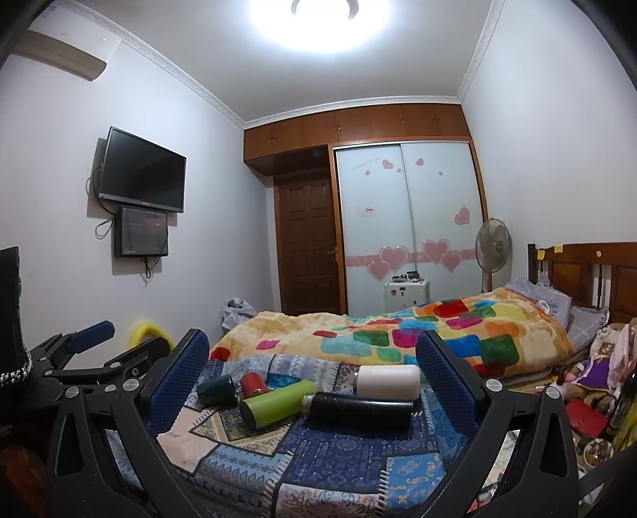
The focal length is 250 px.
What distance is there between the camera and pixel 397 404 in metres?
0.365

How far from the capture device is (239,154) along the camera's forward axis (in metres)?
2.545

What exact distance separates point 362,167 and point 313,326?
181.2 centimetres

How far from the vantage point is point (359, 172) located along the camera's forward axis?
233.3 cm

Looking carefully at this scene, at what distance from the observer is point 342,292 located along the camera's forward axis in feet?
7.841

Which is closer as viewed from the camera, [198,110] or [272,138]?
[198,110]

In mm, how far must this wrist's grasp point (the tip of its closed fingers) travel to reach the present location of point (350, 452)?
333

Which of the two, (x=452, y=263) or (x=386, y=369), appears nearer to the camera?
(x=386, y=369)

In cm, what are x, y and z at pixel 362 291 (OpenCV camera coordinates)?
(50.1, 26.0, 237.1)

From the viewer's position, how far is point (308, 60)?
1567 mm

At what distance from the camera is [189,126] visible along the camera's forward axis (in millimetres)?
1675

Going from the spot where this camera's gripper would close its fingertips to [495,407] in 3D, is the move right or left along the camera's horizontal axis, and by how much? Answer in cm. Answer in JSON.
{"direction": "right", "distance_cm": 5.5}

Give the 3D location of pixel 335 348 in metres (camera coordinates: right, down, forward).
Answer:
(0.083, 0.293, 0.828)

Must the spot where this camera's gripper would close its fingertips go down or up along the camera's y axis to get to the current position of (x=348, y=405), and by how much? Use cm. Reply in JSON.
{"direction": "down", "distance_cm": 21.6}

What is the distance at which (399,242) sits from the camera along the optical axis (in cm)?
225.2

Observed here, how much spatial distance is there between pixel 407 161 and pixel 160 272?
7.795 ft

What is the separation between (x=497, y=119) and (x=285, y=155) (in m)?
2.209

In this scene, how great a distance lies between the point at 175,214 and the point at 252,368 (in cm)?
135.3

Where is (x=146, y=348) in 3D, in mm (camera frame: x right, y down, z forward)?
(-107, 54, 127)

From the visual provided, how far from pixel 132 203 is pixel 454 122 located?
295.3cm

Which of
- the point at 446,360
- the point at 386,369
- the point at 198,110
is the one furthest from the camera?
the point at 198,110

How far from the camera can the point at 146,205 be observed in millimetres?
1238

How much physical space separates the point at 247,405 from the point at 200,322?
1609 millimetres

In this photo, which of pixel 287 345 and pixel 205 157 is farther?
pixel 205 157

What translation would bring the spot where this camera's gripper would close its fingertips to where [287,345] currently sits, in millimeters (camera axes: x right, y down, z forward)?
(-89, 258, 736)

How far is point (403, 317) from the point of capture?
115.6cm

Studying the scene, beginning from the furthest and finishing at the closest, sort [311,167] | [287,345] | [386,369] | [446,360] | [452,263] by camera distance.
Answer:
1. [311,167]
2. [452,263]
3. [287,345]
4. [386,369]
5. [446,360]
